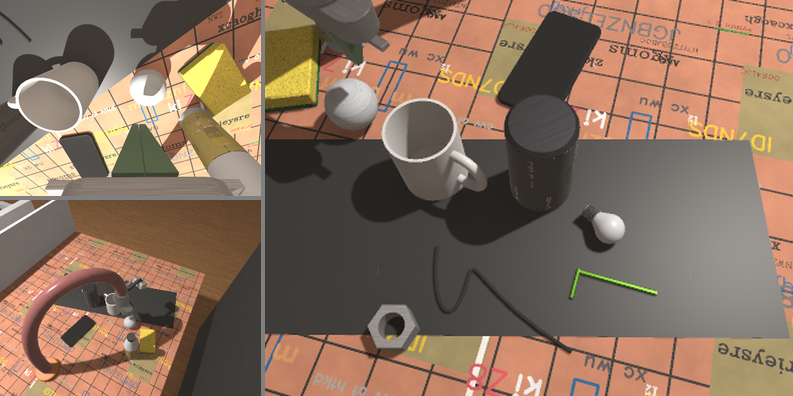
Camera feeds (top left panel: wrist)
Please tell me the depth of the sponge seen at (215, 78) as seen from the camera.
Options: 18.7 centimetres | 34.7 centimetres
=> 18.7 centimetres
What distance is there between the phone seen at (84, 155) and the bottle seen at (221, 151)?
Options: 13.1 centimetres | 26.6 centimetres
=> 26.6 centimetres
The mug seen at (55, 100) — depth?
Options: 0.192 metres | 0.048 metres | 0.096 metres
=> 0.192 metres
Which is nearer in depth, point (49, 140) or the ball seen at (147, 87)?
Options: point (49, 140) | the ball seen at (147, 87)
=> the ball seen at (147, 87)
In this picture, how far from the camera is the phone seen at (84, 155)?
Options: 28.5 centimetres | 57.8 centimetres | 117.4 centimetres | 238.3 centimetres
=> 28.5 centimetres
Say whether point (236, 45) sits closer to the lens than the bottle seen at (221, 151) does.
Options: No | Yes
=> No
